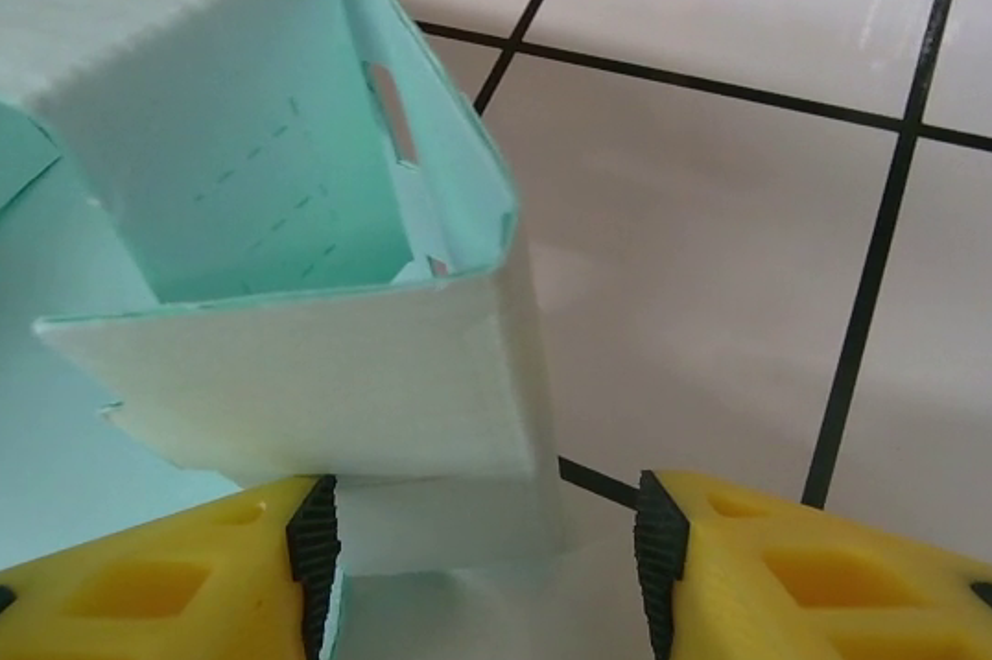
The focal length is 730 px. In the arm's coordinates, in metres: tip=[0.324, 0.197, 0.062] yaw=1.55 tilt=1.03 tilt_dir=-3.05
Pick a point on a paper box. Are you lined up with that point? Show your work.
Paper box: at (415, 380)
Where the gripper would land, going straight down: (485, 514)
Gap right in the picture ≈ 0.000 m
Gap up in the picture ≈ 0.007 m
Picture right, in the arm's axes = (cos(yaw), sin(yaw)) = (cos(1.55), sin(1.55)) = (0.021, 1.000)
Picture up, in the arm's axes = (-sin(yaw), cos(yaw)) = (-1.000, 0.021)
Move = gap right · picture right + gap up · picture up = 0.000 · (0.021, 1.000) + 0.007 · (-1.000, 0.021) = (-0.007, 0.000) m
New position = tip + move = (0.324, 0.197) + (-0.007, 0.000) = (0.317, 0.197) m
Length of the move = √((-0.007)² + 0.000²) = 0.007 m
Lined up (within 0.02 m)? 0.007 < 0.02, so yes
